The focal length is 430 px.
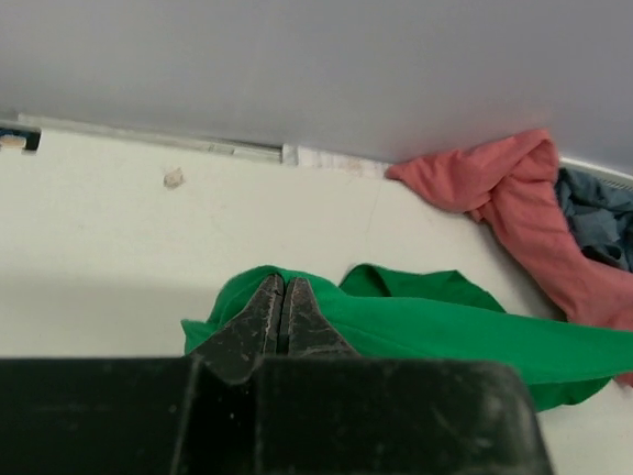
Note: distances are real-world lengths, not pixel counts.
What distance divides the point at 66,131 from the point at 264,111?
0.244 m

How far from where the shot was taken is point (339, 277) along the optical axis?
553 millimetres

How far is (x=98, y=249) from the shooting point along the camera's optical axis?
452 millimetres

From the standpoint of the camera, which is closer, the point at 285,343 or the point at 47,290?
the point at 285,343

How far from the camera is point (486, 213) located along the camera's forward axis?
684mm

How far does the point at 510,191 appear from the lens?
0.661m

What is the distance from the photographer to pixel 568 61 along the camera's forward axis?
22.21 inches

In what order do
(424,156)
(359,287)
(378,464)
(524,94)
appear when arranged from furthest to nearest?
(424,156) → (524,94) → (359,287) → (378,464)

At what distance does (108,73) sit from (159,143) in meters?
0.105

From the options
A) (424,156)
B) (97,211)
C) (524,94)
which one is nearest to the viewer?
(97,211)

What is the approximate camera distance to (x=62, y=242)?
17.35 inches

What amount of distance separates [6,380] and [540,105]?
0.720 m

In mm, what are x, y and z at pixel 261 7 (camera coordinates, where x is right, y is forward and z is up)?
(-58, 444, 239)

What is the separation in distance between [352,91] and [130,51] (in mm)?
271

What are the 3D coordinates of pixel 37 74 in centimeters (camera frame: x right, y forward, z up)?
(-31.4, 47.2, 18.4)

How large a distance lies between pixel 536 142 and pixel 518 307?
248 millimetres

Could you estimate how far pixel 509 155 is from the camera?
65.4cm

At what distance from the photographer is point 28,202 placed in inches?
17.60

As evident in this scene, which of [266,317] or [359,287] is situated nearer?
[266,317]

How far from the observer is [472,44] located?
0.522m

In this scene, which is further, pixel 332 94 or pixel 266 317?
pixel 332 94

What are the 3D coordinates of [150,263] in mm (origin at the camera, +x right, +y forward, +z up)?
(-183, 467, -28)

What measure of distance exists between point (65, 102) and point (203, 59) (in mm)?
181
